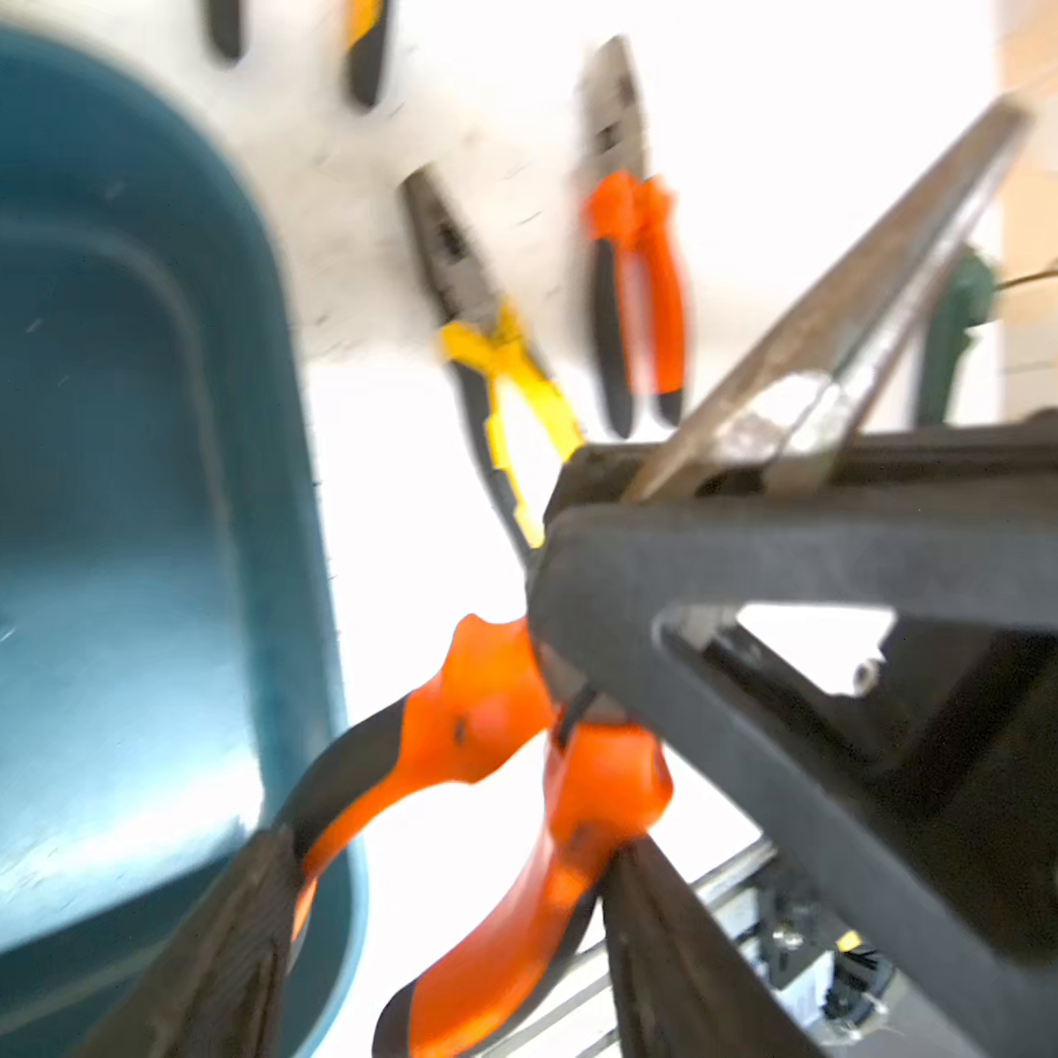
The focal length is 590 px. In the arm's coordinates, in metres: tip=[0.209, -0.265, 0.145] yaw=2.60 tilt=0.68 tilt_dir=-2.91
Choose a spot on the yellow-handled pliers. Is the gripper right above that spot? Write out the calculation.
Yellow-handled pliers: pixel (485, 339)
Going straight down, the gripper lands at: (308, 719)
Gap right in the picture ≈ 0.082 m
Gap up in the picture ≈ 0.118 m
Picture right, in the arm's axes = (cos(yaw), sin(yaw)) = (cos(2.60), sin(2.60)) = (-0.857, 0.516)
Picture up, in the arm's axes = (-sin(yaw), cos(yaw)) = (-0.516, -0.857)
Move = gap right * picture right + gap up * picture up = 0.082 * (-0.857, 0.516) + 0.118 * (-0.516, -0.857) = (-0.131, -0.059) m
Target = tip + move = (0.209, -0.265) + (-0.131, -0.059) = (0.078, -0.324) m
Length of the move = sqrt((-0.131)^2 + (-0.059)^2) = 0.144 m
Lined up (within 0.02 m)? 0.144 >= 0.02, so no
